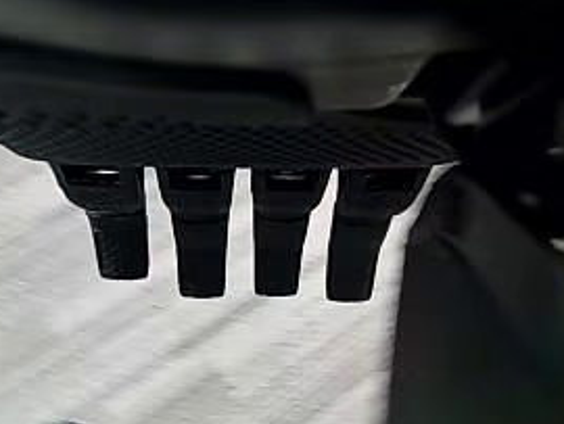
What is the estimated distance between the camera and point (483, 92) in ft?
0.211

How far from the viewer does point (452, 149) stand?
76 millimetres

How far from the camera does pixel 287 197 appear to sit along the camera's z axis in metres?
0.141

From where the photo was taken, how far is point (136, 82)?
0.063m

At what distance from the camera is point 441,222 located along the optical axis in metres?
0.076

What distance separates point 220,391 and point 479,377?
0.557 metres

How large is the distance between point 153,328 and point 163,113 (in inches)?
21.88

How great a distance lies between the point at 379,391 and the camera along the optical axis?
0.648 meters

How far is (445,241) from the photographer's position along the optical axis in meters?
0.076

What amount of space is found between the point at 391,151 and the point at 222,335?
1.831ft

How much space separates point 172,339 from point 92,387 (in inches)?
3.43

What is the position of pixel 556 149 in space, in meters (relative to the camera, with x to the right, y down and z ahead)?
(0.026, -0.006, 0.064)

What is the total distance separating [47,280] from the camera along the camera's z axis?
0.594m

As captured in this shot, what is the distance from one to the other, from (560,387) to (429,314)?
0.017 metres

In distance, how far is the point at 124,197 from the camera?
5.56 inches

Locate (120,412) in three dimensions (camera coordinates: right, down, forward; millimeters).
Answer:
(-152, 189, 570)

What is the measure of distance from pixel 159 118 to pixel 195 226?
91 mm

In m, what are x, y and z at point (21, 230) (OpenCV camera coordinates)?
(-0.251, 0.019, 0.601)
